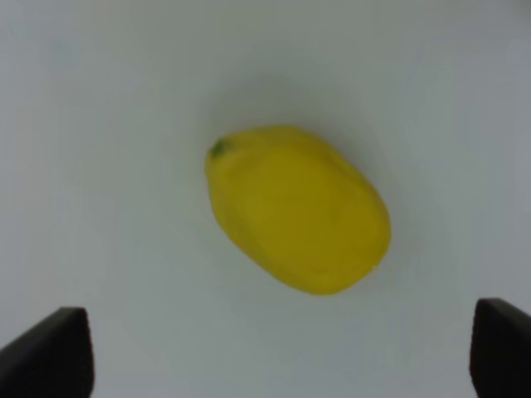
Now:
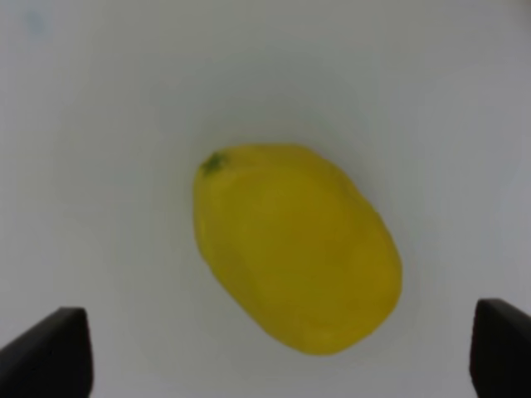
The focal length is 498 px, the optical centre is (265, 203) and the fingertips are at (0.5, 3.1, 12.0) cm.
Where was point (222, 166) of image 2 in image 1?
[226, 150]
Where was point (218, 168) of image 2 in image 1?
[223, 153]
